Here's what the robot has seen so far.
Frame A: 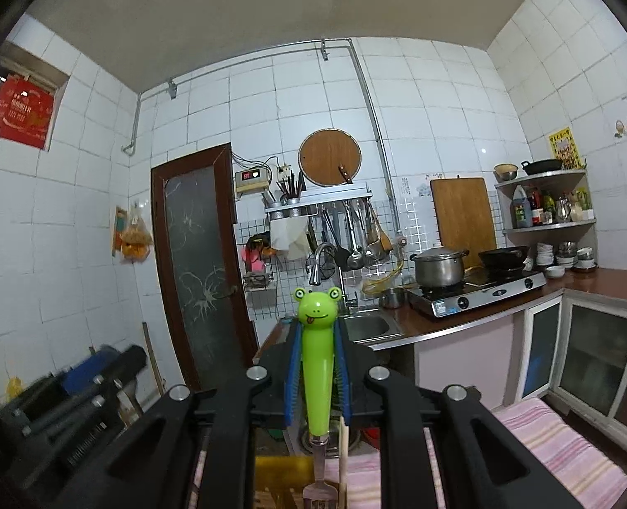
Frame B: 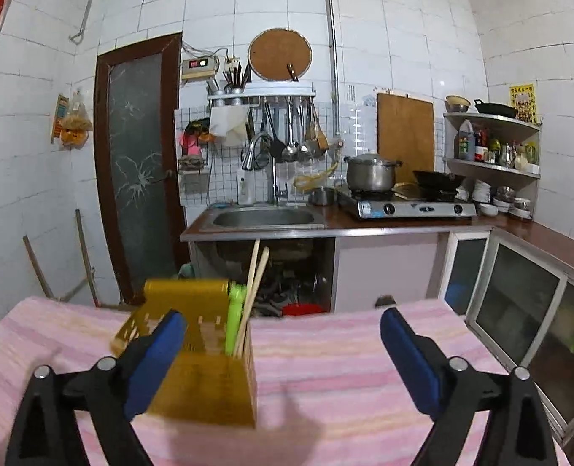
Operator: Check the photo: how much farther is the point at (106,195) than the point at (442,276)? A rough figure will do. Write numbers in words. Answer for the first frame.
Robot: Twenty-six centimetres.
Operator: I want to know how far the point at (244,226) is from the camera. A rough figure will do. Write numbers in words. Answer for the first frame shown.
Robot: One hundred forty-seven centimetres.
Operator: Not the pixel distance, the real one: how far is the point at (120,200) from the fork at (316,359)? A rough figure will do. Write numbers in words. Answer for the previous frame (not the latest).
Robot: One hundred ninety-nine centimetres.
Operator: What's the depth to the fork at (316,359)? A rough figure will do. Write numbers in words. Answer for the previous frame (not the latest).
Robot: Ten centimetres.
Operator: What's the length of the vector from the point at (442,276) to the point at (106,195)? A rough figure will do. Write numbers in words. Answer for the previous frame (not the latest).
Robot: Two hundred six centimetres.
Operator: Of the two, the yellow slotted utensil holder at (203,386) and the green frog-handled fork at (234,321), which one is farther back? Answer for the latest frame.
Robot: The green frog-handled fork.
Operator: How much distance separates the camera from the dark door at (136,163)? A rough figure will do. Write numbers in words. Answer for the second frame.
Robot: One hundred forty-one centimetres.
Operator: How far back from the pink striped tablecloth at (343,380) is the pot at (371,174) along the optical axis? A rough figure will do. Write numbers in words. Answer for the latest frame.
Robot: Eighty-one centimetres.
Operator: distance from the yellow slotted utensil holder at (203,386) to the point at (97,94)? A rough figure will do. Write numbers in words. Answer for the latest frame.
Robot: One hundred eighty-nine centimetres.
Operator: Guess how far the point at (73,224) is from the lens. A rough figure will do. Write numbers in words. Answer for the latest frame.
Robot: One hundred thirty-eight centimetres.
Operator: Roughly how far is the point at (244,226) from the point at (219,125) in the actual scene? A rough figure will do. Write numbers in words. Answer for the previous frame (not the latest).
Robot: Seventy-four centimetres.
